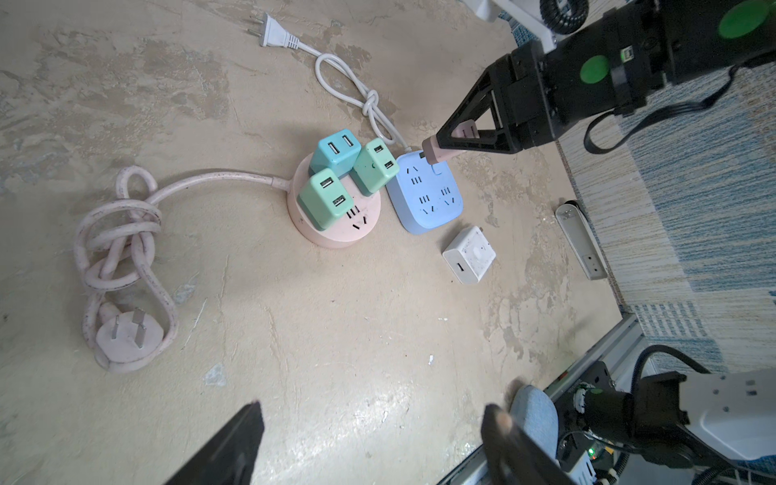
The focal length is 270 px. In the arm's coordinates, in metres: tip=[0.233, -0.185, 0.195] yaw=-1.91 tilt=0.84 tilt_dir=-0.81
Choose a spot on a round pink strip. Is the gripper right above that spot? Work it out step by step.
Round pink strip: at (336, 235)
Where the gripper would land: (279, 342)
Gap right in the image ≈ 0.044 m
Gap up in the image ≈ 0.096 m
Image right, in the arm's axes = (cos(yaw), sin(yaw)) = (cos(-1.91), sin(-1.91)) = (-0.333, -0.943)
Image up, in the arm's axes = (-sin(yaw), cos(yaw)) = (0.943, -0.333)
Move = gap right * image right + gap up * image up = 0.044 * (-0.333, -0.943) + 0.096 * (0.943, -0.333) = (0.076, -0.073) m
Goal = tip + move = (0.233, -0.185) + (0.076, -0.073) = (0.309, -0.258) m
Length of the move = sqrt(0.076^2 + (-0.073)^2) = 0.105 m
Lined up (within 0.02 m)? 0.105 >= 0.02, so no
